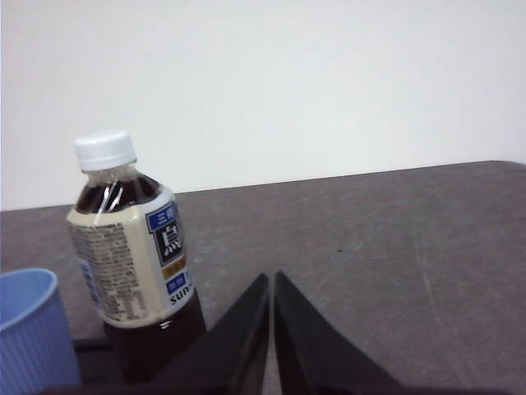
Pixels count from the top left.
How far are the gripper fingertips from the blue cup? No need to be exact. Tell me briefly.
About 19 cm straight-line.
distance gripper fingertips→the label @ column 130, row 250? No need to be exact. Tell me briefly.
11 cm.
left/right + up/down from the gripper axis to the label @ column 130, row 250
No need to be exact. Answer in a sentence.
The gripper should go 8 cm left and 3 cm down.
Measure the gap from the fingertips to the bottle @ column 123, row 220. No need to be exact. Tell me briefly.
Something like 11 cm.
